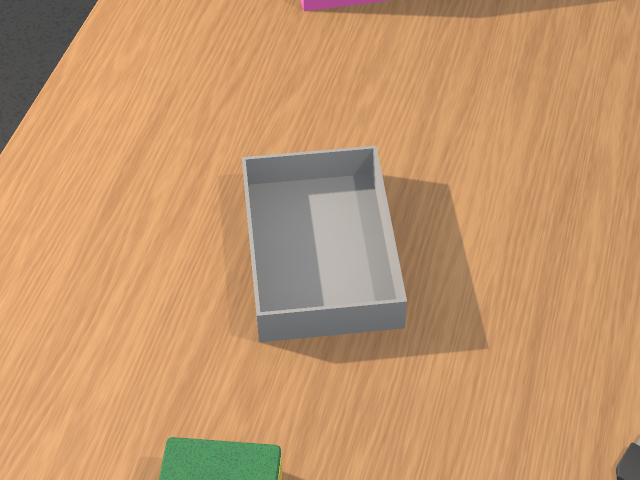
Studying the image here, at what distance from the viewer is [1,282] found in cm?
77.5

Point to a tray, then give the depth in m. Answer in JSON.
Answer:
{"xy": [322, 244], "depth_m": 0.790}

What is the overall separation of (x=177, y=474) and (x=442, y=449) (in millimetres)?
158

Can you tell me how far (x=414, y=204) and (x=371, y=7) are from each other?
0.705ft

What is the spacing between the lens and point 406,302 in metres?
0.727

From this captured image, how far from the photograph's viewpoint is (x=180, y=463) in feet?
2.147

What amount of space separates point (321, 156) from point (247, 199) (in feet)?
0.215

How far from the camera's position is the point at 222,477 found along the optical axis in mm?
649

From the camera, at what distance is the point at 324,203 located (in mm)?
813

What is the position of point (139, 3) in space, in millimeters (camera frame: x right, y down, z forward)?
(-148, -194, 958)

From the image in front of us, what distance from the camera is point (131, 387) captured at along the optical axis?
28.44 inches

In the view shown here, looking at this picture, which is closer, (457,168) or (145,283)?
(145,283)

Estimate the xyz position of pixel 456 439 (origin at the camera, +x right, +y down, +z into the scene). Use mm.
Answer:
(82, 119, 697)

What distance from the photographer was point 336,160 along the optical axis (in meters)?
0.816

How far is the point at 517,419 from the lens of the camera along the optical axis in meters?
0.705

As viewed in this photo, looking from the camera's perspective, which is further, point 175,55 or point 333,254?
point 175,55

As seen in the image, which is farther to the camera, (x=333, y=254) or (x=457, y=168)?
(x=457, y=168)

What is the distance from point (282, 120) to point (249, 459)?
30.2cm
